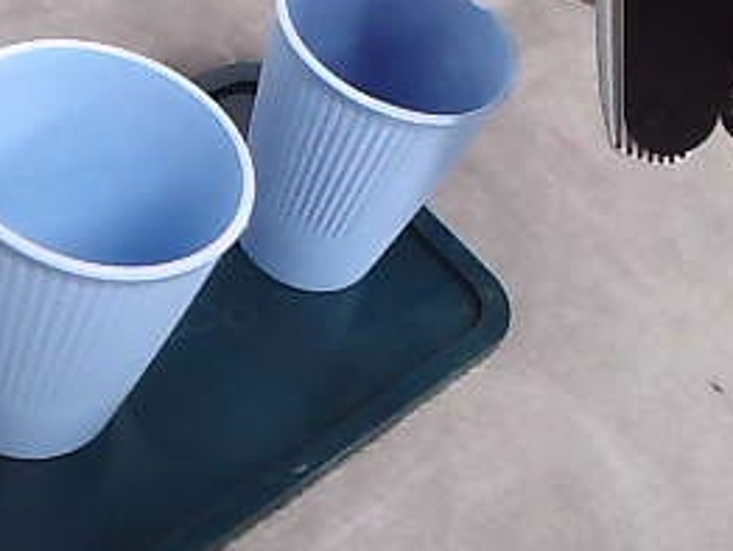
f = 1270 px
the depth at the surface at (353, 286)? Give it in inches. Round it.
roughly 19 in
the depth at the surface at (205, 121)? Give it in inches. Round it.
roughly 14 in
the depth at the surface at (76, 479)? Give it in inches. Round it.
roughly 15 in
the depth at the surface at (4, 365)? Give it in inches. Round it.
roughly 14 in
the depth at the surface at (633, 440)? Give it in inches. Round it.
roughly 19 in
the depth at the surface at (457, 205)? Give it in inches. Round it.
roughly 21 in
